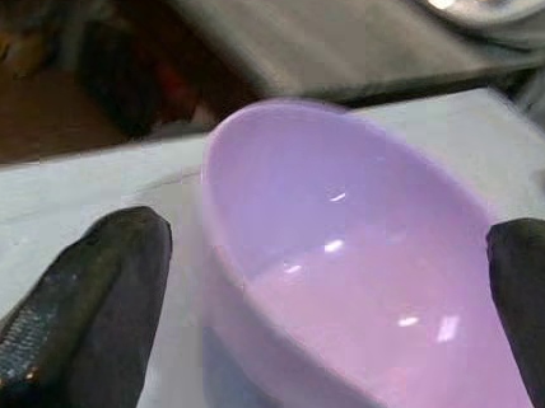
**Question:** i need the depth for the surface at <509, 150>
I need it in cm. Tell me briefly.
**Answer:** 51.0 cm, roughly.

**Question:** From the camera, how far is the surface at <413, 384> (cm)? Tell me briefly.
**Answer:** Somewhere near 20.3 cm.

**Question:** Distance of the surface at <320, 12> from the lens (cm)? Tell me briefly.
**Answer:** Somewhere near 53.0 cm.

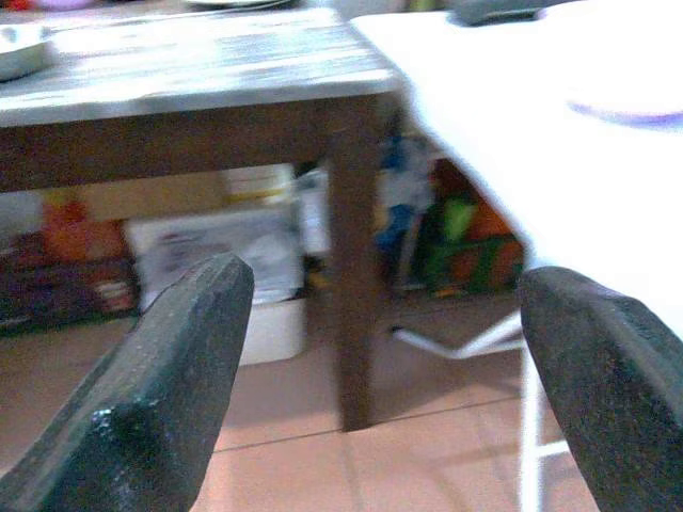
**Question:** i need the depth for the surface at <562, 208>
I need it in cm. Tell me briefly.
**Answer:** 24.4 cm, roughly.

**Question:** From the camera, how far is the surface at <79, 224> (cm)? Tell me briefly.
**Answer:** Somewhere near 97.1 cm.

**Question:** Distance of the surface at <251, 133> from the lens (cm)? Tell me briefly.
**Answer:** Somewhere near 45.4 cm.

